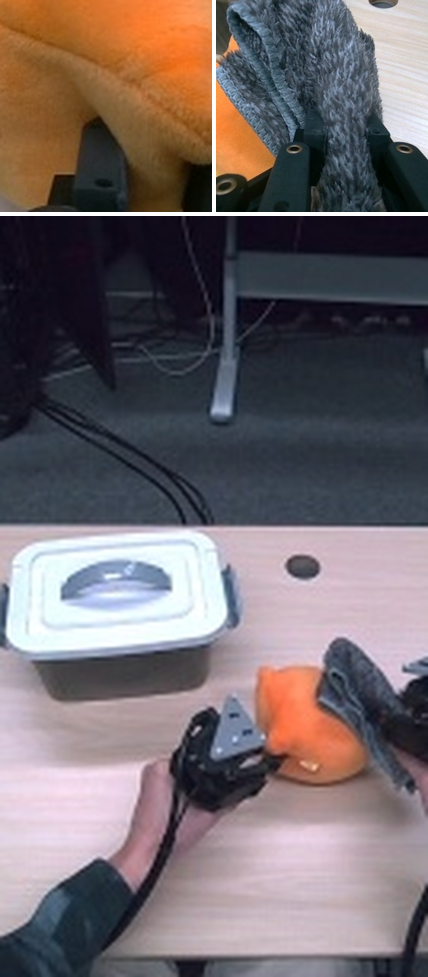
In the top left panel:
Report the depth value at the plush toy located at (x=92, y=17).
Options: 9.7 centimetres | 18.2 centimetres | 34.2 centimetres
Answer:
9.7 centimetres
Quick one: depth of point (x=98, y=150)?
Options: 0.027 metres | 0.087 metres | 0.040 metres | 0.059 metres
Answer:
0.087 metres
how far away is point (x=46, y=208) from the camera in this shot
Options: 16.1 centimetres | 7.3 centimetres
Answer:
7.3 centimetres
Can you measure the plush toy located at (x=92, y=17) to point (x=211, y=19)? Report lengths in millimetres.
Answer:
26 millimetres
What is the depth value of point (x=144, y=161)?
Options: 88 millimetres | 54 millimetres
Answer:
88 millimetres
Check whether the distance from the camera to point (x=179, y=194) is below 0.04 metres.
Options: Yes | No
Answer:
No
